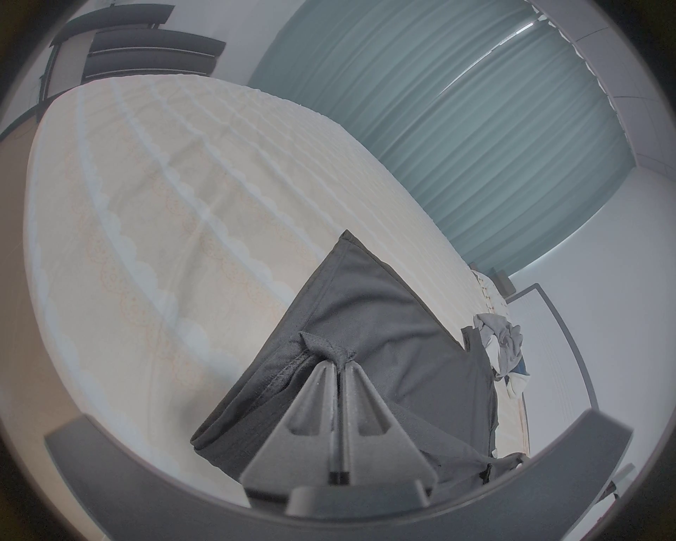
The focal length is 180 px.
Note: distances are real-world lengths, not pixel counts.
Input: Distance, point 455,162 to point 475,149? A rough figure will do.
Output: Approximately 8 in.
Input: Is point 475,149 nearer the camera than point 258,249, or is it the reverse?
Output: Point 258,249.
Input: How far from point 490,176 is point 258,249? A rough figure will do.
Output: Approximately 69 in.
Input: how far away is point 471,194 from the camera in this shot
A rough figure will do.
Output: Approximately 48 in.
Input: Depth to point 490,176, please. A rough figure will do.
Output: Approximately 43 in.
